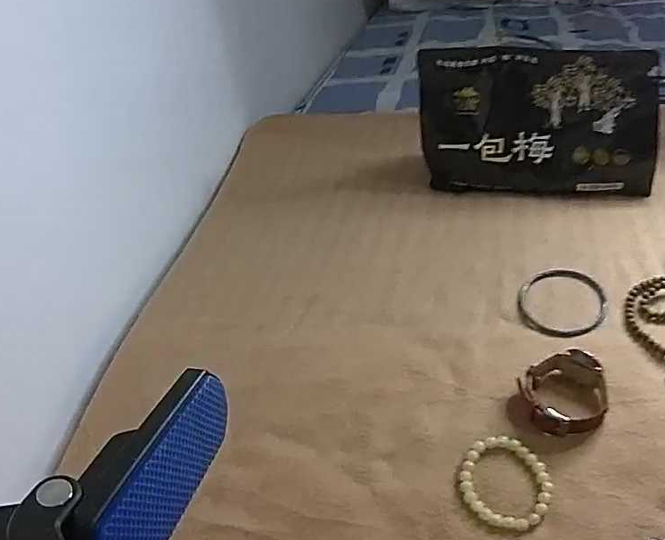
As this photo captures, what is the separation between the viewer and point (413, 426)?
0.356m

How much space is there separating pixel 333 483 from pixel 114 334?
26.2cm

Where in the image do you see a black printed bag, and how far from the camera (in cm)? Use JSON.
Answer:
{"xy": [538, 124], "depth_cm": 48.7}

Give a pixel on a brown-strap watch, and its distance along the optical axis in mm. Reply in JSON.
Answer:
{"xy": [562, 394], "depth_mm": 344}

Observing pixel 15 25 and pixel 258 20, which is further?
pixel 258 20

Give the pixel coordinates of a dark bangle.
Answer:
(562,300)

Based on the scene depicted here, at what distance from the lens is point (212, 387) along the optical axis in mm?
113

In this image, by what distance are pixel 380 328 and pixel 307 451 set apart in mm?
119

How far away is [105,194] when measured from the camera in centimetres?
47.2

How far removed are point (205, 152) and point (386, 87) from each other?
35.2 cm

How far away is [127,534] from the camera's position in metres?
0.080

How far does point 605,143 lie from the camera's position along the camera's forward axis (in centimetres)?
46.6

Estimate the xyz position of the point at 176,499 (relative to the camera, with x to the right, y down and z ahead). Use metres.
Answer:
(-0.032, 0.044, 0.096)

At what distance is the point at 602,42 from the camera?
86.1 centimetres

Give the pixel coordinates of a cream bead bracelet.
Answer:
[504, 486]

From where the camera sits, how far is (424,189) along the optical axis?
0.565 metres

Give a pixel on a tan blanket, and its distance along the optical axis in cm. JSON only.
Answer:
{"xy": [312, 329], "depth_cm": 44.5}

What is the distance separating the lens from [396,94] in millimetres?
813

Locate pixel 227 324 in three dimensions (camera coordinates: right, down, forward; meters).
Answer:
(-0.091, 0.047, 0.468)

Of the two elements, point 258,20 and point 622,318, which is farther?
point 258,20

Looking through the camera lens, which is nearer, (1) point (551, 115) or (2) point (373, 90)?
(1) point (551, 115)

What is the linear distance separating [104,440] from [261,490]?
0.464ft
